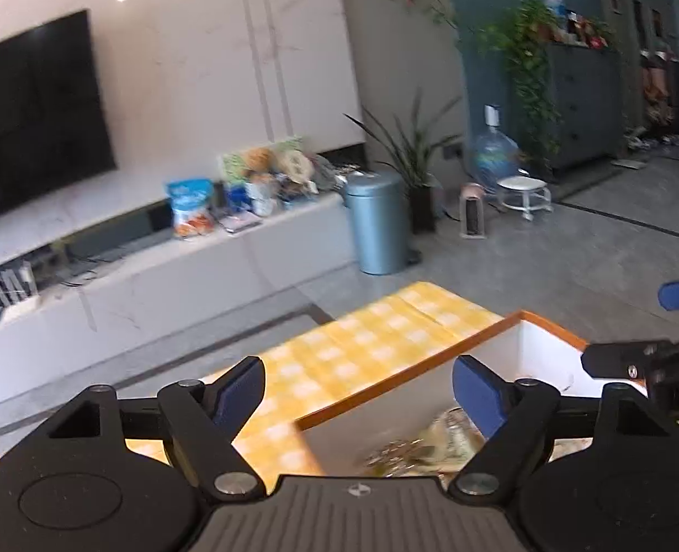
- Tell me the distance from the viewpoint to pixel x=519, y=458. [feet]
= 0.2
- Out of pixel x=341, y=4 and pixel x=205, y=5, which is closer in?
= pixel x=205, y=5
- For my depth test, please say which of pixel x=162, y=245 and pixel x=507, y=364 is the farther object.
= pixel x=162, y=245
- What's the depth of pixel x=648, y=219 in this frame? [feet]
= 5.6
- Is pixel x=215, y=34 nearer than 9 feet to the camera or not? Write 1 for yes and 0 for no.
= 1
